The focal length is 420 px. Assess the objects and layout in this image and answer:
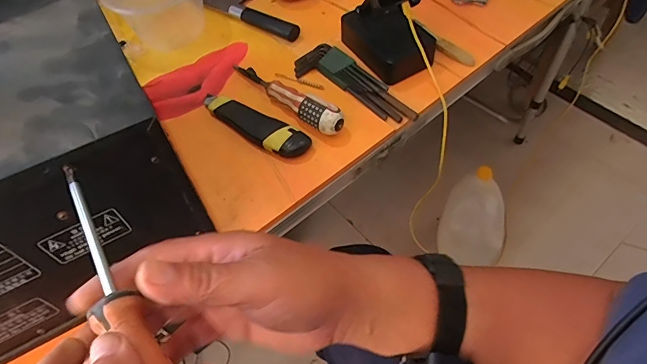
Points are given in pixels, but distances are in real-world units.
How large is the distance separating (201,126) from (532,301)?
0.406m

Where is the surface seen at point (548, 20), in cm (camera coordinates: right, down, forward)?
(31.4, -22.6, 58.6)

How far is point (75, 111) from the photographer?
10.78 inches

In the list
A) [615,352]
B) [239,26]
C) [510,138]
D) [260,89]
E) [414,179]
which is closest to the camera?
[615,352]

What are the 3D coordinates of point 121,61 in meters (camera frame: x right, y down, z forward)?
(-0.145, -0.087, 0.301)

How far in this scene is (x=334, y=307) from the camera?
0.795ft

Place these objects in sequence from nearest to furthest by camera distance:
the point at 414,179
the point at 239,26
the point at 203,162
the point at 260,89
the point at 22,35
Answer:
the point at 22,35 < the point at 203,162 < the point at 260,89 < the point at 239,26 < the point at 414,179

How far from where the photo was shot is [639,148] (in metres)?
1.061

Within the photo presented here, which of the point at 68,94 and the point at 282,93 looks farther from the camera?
the point at 282,93

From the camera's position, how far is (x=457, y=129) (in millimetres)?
1093

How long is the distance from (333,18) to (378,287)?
491 mm

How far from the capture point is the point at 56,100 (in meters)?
0.280

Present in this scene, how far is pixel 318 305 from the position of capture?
231mm

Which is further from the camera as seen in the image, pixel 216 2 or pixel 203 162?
pixel 216 2

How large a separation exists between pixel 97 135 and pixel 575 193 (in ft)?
3.595

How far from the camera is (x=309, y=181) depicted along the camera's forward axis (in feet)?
1.539

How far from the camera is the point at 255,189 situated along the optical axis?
1.520 ft

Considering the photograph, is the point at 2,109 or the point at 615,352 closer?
the point at 615,352

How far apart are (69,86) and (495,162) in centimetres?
100.1

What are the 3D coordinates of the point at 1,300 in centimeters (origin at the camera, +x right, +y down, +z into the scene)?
(-24.4, 9.0, 31.9)

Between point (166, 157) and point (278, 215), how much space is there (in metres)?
0.201

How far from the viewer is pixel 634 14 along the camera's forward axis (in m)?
1.033

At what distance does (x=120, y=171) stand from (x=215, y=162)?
0.201 metres
